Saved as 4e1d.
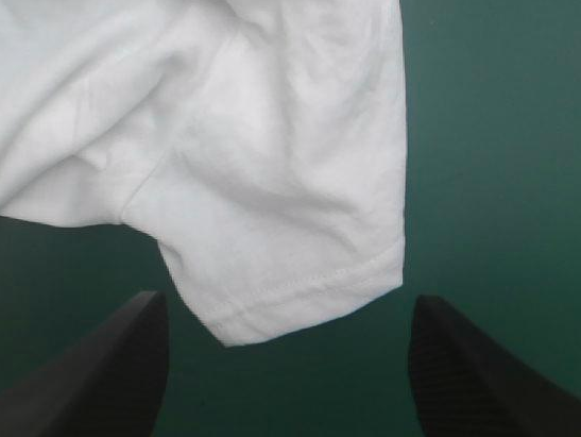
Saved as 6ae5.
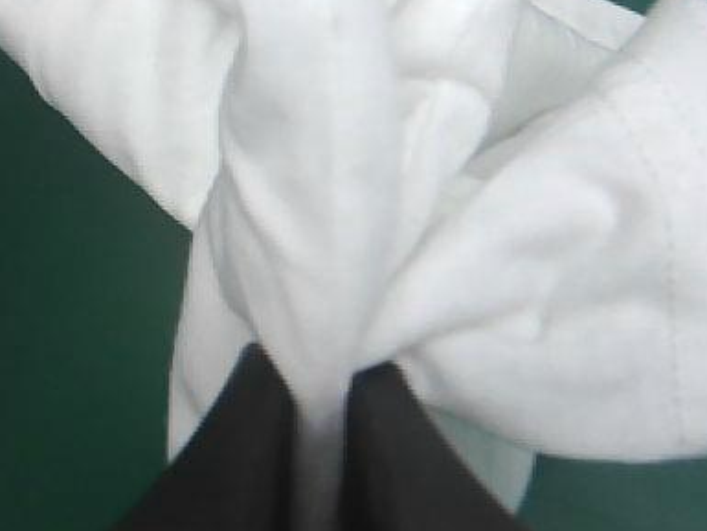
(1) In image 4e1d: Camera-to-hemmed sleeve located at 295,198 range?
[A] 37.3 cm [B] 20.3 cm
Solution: [B] 20.3 cm
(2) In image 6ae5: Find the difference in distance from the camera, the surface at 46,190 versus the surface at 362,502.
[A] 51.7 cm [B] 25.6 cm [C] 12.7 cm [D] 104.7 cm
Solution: [B] 25.6 cm
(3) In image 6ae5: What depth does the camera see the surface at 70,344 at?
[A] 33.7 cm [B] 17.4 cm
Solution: [A] 33.7 cm
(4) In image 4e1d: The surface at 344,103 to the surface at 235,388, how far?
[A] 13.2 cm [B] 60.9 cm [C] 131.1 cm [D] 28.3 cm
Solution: [A] 13.2 cm
